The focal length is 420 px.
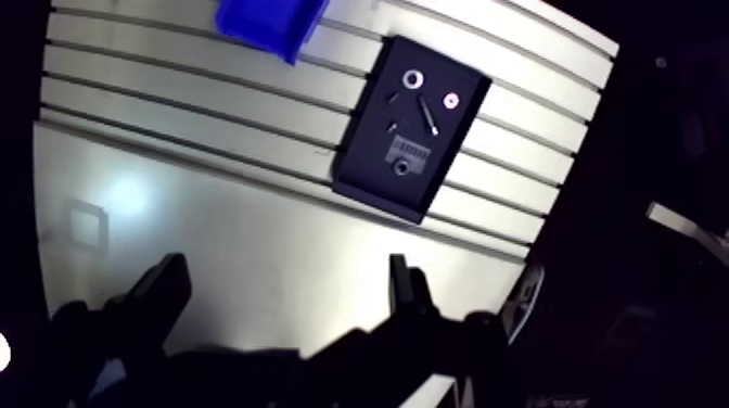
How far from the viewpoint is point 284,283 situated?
0.607 m

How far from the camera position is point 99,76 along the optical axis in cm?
47.8

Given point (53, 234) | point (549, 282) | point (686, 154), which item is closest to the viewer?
point (53, 234)

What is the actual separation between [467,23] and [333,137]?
222 mm

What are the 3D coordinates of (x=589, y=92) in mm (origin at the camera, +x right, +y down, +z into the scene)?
(313, -167, 487)

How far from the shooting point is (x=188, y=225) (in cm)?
56.6

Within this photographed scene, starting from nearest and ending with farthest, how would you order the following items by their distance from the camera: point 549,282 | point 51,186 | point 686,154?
point 51,186 < point 686,154 < point 549,282

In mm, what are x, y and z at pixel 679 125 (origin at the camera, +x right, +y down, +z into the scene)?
(962, -271, 959)

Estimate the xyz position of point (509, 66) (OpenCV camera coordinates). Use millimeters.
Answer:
(188, -188, 478)

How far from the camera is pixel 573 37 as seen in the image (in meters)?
0.461

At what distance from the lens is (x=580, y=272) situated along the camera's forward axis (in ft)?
5.655

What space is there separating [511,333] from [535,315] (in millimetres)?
1344

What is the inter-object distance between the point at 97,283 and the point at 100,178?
0.679 ft

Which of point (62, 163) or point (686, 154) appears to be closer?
point (62, 163)

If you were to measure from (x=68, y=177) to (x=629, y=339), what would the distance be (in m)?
2.544

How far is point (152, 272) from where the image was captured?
14.4 cm

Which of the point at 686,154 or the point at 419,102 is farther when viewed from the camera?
the point at 686,154

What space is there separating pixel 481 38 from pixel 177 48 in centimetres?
38.4

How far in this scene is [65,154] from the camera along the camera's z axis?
0.514m

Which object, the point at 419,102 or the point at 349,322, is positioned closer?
the point at 419,102

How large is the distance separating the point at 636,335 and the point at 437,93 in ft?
7.294

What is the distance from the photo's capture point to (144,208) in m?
0.556

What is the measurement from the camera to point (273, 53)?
476mm
